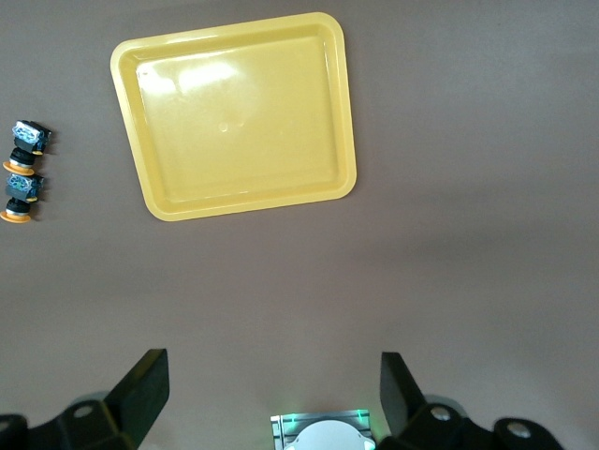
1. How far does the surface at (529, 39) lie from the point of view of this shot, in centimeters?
Its depth is about 53.2 cm.
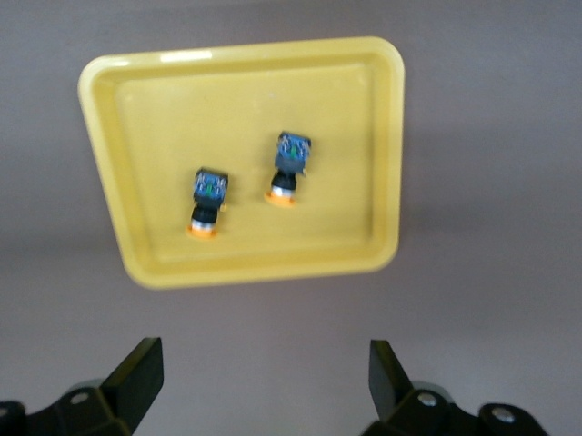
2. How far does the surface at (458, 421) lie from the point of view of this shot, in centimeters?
Its depth is about 10.0 cm.
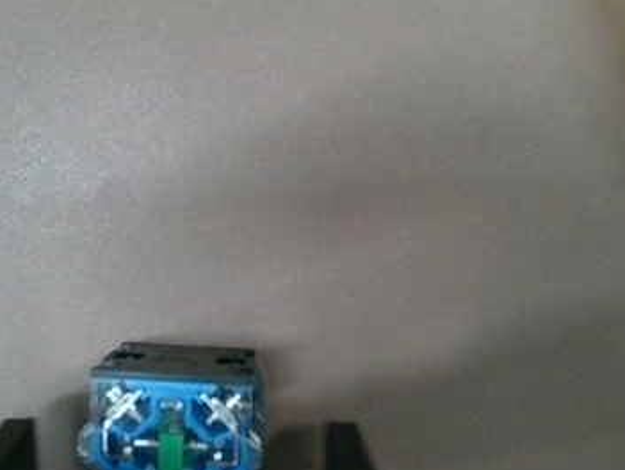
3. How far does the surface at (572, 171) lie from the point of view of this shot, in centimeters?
Its depth is about 16.3 cm.
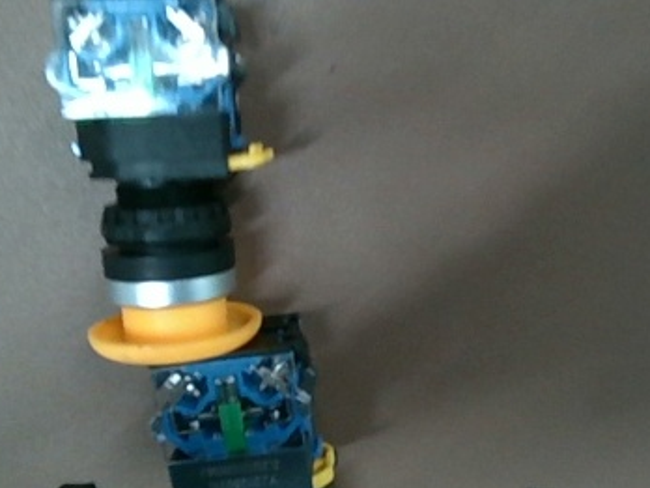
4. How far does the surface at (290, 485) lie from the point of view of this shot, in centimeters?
Its depth is about 16.4 cm.
